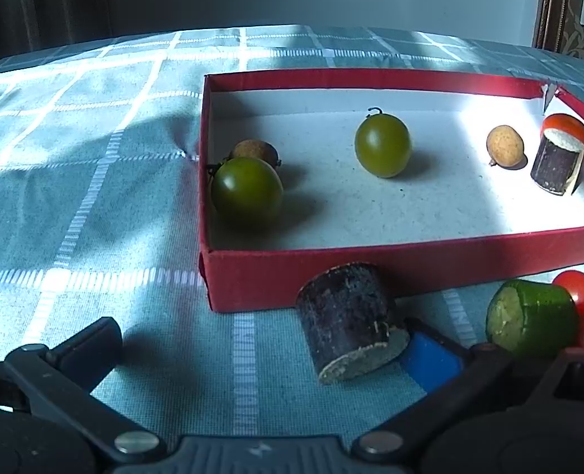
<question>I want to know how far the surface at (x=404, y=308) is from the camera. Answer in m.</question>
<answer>The depth is 0.168 m.</answer>
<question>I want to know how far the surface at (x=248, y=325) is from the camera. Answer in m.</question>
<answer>The depth is 0.159 m.</answer>
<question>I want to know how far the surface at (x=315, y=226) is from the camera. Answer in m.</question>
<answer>The depth is 0.204 m.</answer>
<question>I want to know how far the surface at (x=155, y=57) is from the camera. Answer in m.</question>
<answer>The depth is 0.400 m.</answer>
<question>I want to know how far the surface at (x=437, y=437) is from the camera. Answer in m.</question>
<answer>The depth is 0.065 m.</answer>
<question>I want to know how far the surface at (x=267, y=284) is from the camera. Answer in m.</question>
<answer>The depth is 0.151 m.</answer>
